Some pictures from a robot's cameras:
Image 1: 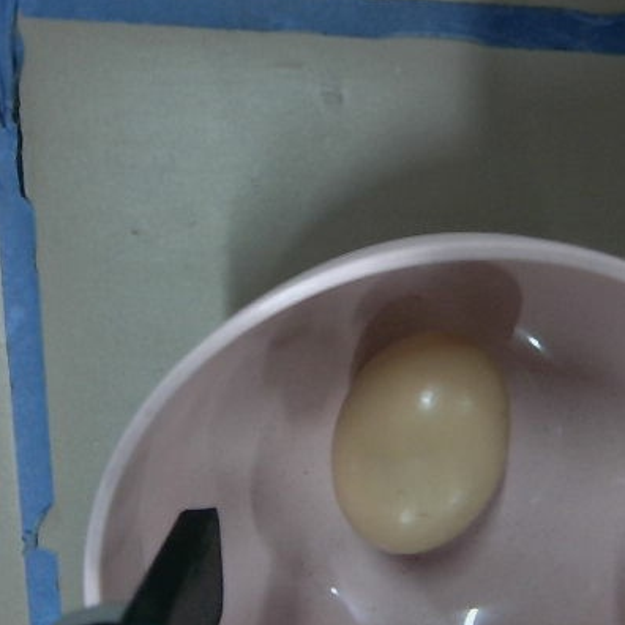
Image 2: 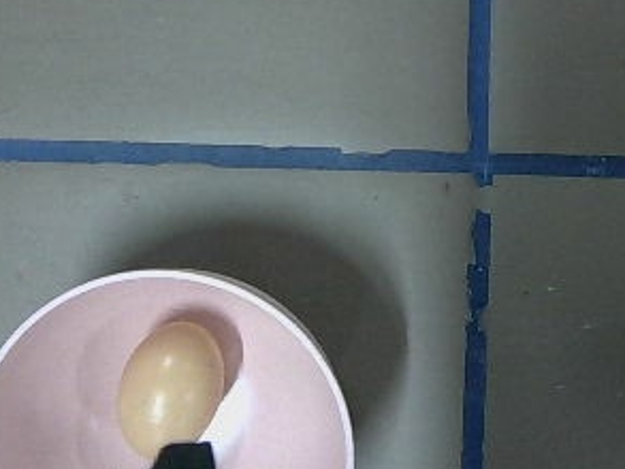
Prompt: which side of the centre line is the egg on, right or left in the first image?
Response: right

